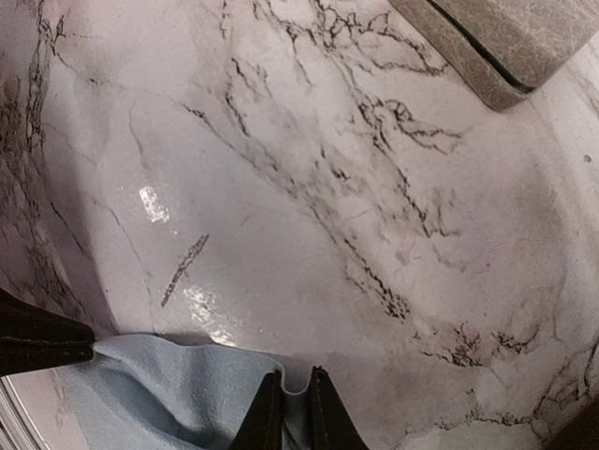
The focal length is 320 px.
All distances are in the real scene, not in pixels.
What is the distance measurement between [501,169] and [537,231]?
2.6cm

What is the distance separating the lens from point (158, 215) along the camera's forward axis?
100 mm

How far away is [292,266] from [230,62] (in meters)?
0.071

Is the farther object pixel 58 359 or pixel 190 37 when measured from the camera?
pixel 190 37

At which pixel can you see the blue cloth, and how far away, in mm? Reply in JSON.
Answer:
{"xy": [178, 389], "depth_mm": 94}

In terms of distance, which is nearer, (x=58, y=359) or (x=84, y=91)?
(x=58, y=359)

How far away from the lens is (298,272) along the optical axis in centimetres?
9.7

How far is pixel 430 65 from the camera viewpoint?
0.096 m

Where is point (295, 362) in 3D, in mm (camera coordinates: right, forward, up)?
(1, 96, -44)

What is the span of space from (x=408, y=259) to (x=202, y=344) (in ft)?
0.232

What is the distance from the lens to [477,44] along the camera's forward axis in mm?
74

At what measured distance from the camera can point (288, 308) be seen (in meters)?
0.096

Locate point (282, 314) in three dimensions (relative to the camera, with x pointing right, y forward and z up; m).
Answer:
(-0.003, 0.096, -0.028)

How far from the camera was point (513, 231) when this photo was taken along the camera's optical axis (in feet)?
0.302

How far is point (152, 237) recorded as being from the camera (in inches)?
3.94

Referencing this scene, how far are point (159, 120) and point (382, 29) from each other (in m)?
0.084

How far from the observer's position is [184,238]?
9.9cm
